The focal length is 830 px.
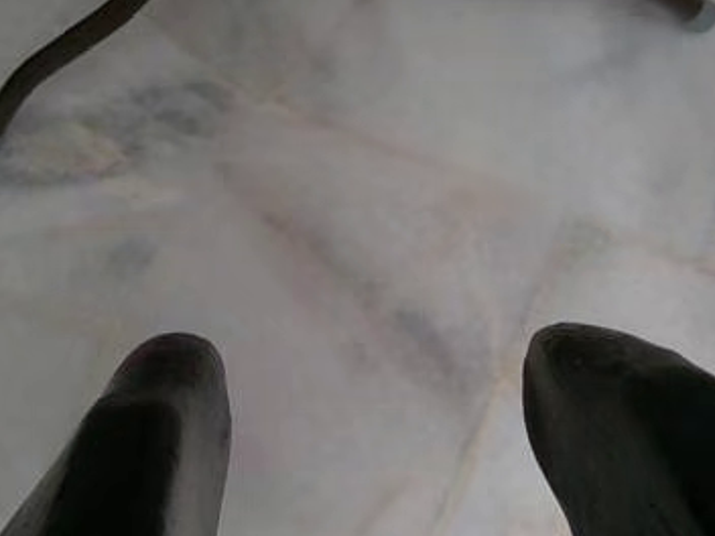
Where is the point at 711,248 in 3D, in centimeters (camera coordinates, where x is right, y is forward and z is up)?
(28.4, 68.5, 1.5)

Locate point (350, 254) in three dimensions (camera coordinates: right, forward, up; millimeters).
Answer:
(-7, 702, 11)

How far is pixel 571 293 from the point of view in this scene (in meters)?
0.683

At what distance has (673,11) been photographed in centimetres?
69.5

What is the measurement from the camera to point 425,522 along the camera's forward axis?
0.647m

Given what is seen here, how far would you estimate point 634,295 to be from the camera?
26.74 inches

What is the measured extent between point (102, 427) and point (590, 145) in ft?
2.252

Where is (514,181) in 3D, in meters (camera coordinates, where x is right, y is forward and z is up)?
(0.131, 0.708, 0.072)

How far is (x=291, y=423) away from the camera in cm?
67.1

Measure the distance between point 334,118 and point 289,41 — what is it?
0.090 m

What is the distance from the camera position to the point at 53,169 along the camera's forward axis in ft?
2.459

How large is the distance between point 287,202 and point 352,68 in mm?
137

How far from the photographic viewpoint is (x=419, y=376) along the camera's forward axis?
67.4 centimetres

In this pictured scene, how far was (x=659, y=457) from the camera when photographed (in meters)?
0.071

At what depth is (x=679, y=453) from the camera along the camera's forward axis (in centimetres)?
7.0

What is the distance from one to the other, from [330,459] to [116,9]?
392 mm

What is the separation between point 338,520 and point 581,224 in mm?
314

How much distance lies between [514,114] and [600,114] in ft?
0.231
